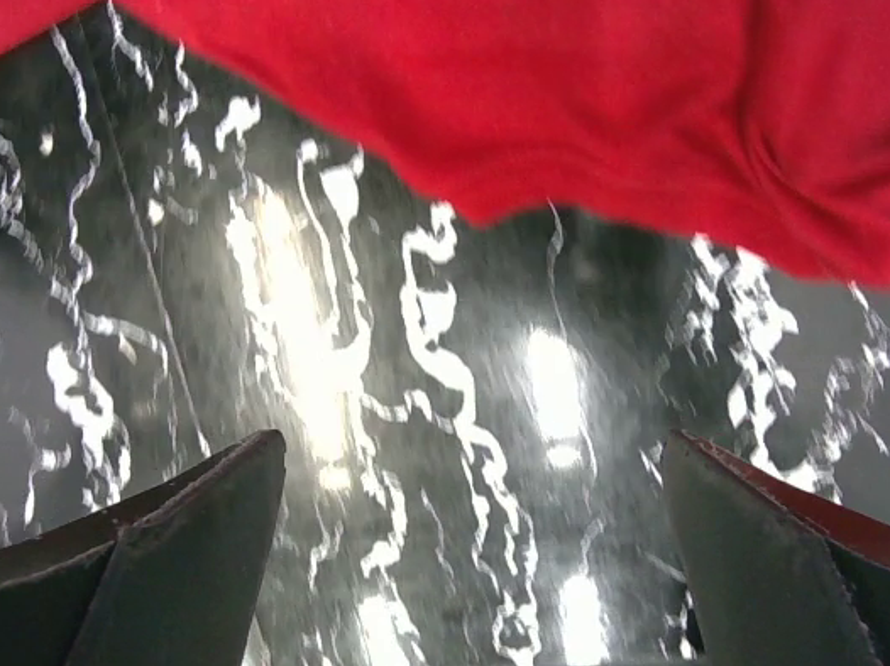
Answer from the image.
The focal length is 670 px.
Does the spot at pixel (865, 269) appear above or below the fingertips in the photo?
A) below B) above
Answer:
B
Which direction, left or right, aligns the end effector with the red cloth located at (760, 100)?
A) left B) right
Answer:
B
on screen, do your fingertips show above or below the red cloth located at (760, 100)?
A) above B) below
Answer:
B
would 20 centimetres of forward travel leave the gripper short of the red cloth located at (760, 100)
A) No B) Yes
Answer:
A
